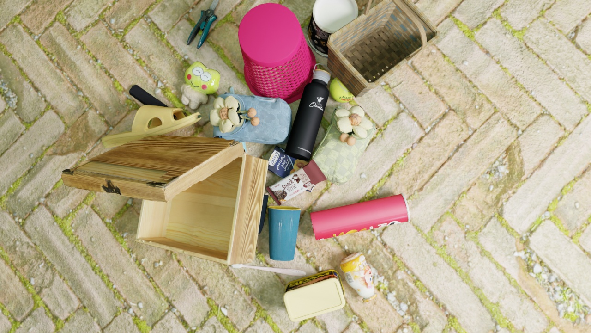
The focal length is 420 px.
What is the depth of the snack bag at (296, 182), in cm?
99.0
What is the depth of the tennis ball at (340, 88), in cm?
102.0
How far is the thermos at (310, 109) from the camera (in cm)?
99.1
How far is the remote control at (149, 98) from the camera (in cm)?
107.5
